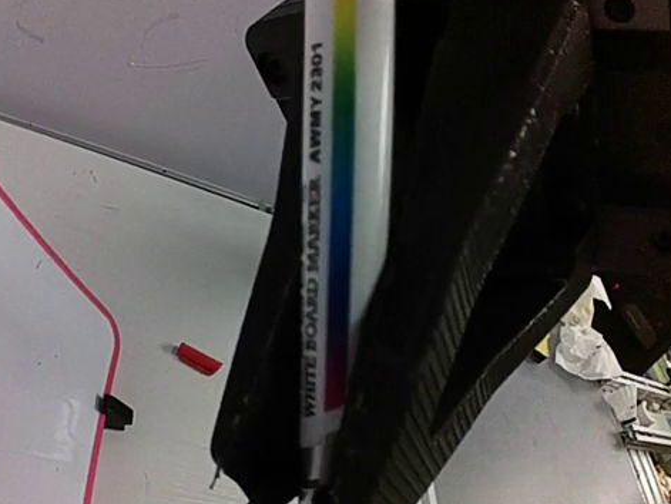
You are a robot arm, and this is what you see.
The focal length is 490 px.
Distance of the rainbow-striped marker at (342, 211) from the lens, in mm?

55 mm

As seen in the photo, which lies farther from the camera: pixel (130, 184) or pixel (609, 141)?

Pixel (130, 184)

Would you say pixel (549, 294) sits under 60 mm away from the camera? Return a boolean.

False

